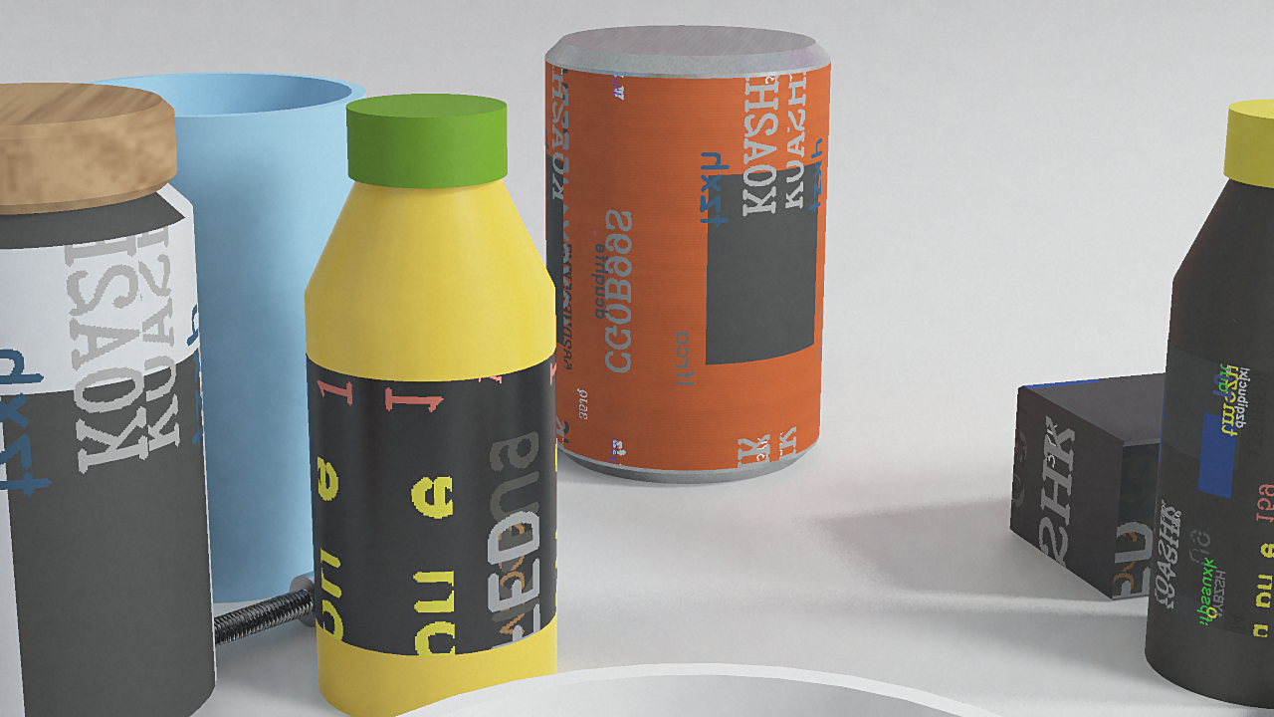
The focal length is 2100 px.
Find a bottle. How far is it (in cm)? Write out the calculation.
Location: (431, 416)
Opposite edges: (307, 406), (556, 402)
Size in the image = sqrt((556 - 307)**2 + (406 - 402)**2) = 249 px
Real size ~ 4.7 cm
Depth = focal length * real size / size in the image = 2100 * 4.7 / 249 = 39.6 cm
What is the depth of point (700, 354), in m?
0.529
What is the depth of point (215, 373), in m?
0.443
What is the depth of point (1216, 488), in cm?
40.7
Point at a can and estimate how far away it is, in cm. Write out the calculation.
Location: (687, 248)
Opposite edges: (687, 25), (687, 483)
Size in the image = 483 - 25 = 458 px
Real size ~ 12.2 cm
Depth = focal length * real size / size in the image = 2100 * 12.2 / 458 = 55.9 cm
